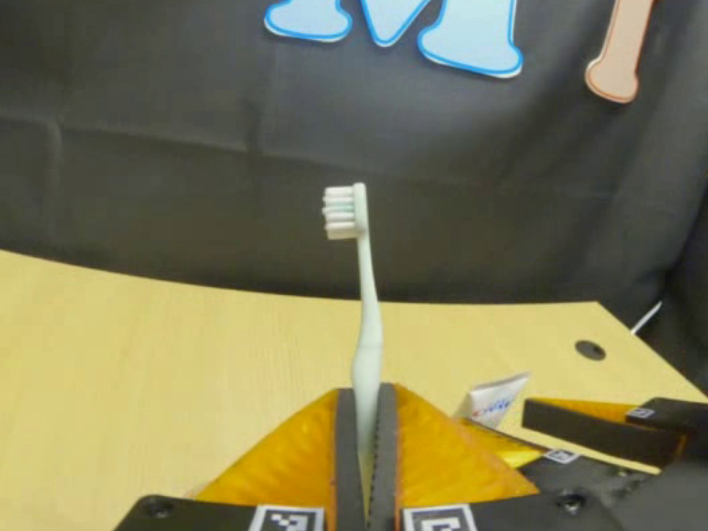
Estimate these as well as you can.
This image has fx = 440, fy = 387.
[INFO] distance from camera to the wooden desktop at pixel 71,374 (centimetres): 39.2
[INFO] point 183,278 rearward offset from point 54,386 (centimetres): 38.5
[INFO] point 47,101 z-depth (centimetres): 52.4
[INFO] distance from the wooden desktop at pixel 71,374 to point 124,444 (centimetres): 12.0
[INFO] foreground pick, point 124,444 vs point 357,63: point 124,444
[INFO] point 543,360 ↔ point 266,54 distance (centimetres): 69.5
